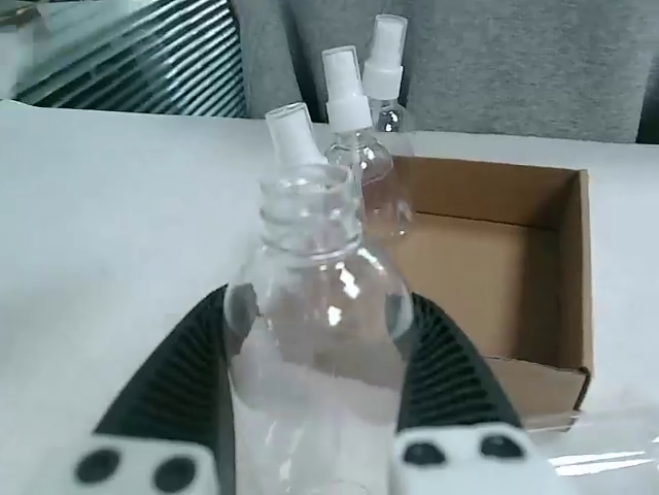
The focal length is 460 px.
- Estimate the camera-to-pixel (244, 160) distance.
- The camera is 50.9cm from pixel (244, 160).
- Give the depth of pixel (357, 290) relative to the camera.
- It's 10.0cm away.
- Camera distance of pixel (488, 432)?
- That's 8.0cm.
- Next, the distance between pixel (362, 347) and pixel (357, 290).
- Roughly 1.4cm in a straight line.
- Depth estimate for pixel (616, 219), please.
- That's 36.9cm.
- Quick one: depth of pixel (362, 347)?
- About 10.4cm.
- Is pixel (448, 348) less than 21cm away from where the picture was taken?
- yes
